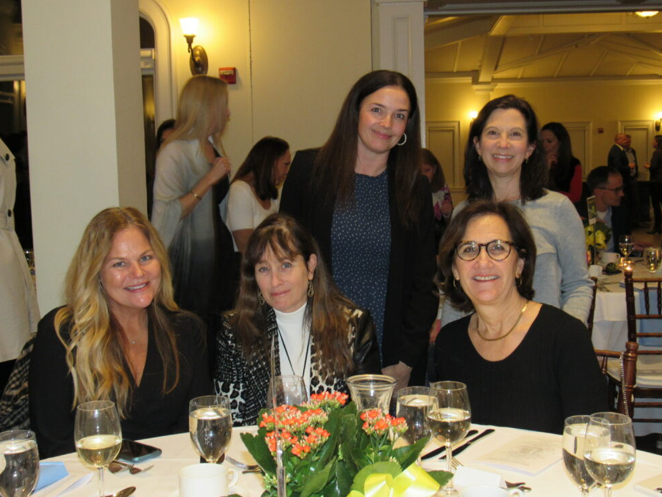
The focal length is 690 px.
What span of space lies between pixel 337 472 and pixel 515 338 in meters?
1.11

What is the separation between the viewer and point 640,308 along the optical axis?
12.5ft

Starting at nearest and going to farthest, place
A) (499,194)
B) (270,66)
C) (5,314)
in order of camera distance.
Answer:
(499,194) → (5,314) → (270,66)

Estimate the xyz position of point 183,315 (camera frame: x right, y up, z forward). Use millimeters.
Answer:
(-477, -218, 2235)

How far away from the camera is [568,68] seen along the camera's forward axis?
1526 centimetres

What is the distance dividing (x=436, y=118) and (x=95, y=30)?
1256cm

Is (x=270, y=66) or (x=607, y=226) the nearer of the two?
(x=607, y=226)

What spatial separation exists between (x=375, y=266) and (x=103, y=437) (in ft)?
4.39

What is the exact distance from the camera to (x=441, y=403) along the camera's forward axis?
1.43m

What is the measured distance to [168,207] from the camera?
304 cm

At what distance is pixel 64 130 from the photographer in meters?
2.65

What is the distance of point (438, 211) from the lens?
587 cm

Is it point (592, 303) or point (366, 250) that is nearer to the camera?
point (366, 250)

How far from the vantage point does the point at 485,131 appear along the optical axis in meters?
2.49

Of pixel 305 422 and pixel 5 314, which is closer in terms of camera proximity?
pixel 305 422

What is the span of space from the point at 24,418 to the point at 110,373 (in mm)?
267

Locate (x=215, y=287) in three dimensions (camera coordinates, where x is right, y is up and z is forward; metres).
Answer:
(-0.52, -0.18, 3.13)

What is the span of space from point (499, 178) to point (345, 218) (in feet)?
1.91

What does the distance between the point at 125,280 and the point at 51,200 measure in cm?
81

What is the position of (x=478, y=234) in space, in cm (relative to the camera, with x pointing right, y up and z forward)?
(44, 4, 206)

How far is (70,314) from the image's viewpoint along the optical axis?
80.0 inches

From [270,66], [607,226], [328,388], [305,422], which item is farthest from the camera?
[270,66]

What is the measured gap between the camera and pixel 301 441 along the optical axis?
103cm
